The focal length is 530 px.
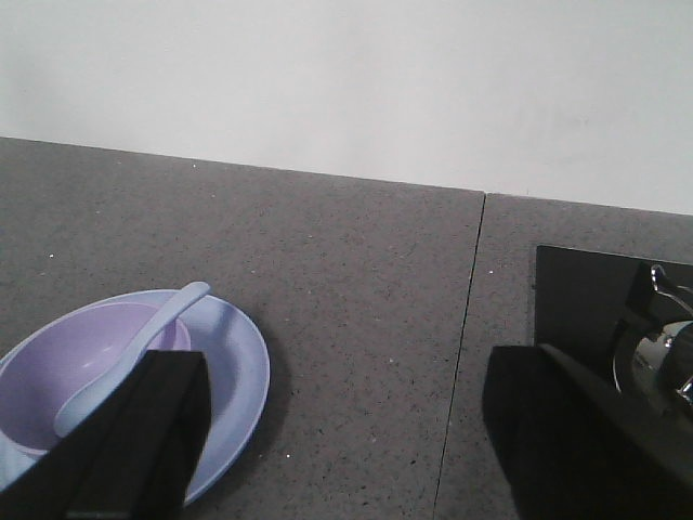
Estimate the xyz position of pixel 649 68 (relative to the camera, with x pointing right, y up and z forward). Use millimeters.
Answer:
(304, 173, 540)

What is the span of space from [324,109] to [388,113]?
0.268 feet

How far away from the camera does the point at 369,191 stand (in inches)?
26.81

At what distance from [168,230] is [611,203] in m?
0.519

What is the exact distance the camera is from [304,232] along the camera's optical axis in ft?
2.008

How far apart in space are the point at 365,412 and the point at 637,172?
1.374 feet

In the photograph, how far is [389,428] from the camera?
0.403 metres

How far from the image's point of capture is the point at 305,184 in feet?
2.295

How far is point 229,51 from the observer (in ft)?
2.167

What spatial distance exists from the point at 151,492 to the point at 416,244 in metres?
0.527

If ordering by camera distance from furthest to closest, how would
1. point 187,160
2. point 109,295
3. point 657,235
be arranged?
1. point 187,160
2. point 657,235
3. point 109,295

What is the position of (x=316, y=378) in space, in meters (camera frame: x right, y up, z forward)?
(-0.024, -0.113, 0.443)

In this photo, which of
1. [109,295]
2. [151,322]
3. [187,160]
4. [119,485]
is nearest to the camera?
[119,485]

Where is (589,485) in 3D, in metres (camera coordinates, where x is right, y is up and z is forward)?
(0.036, -0.036, 0.079)

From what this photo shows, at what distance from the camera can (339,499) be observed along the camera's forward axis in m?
0.360

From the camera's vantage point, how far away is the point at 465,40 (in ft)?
1.885

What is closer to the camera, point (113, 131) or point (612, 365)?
point (612, 365)

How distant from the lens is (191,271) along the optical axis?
565mm

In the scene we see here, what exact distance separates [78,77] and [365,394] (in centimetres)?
61.1

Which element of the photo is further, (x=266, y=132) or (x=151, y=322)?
(x=266, y=132)

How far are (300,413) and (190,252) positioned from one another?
25.2 cm

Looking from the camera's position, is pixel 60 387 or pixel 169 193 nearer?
pixel 60 387

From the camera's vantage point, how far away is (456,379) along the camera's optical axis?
0.437 meters
